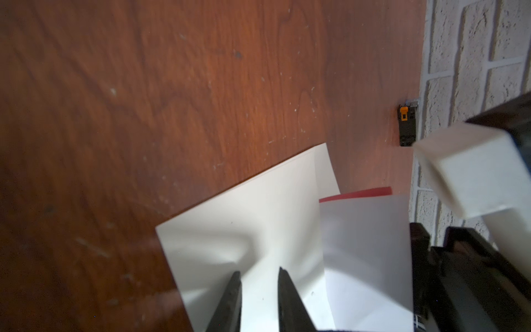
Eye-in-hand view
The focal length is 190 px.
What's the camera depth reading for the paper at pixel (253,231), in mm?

approximately 103 mm

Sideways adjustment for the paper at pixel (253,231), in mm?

left: 3 mm

